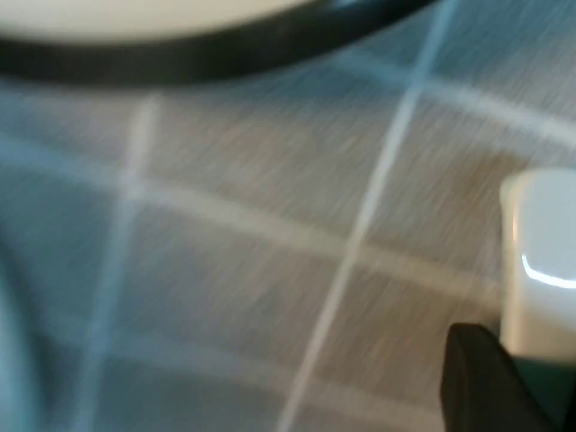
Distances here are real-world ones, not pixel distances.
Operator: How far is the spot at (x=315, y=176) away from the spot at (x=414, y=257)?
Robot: It's about 2.9 cm.
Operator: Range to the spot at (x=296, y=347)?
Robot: 13.0 cm or so.
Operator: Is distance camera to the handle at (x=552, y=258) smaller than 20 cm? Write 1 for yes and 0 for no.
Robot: 1
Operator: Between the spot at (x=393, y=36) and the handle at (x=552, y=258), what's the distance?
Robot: Roughly 5.1 cm.
